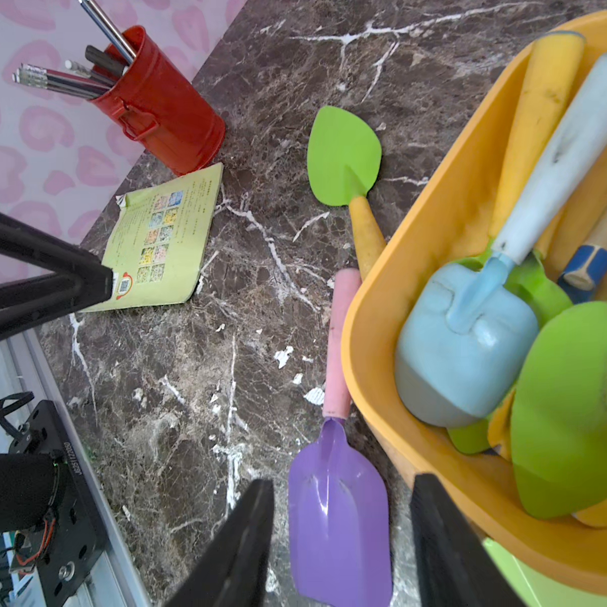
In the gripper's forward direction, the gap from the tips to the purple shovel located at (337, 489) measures 7 centimetres.
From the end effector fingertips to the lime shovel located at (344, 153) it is 28 centimetres.
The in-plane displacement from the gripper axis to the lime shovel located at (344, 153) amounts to 1 centimetre right and 6 centimetres up.
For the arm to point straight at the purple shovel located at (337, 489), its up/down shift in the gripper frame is 10 centimetres down.
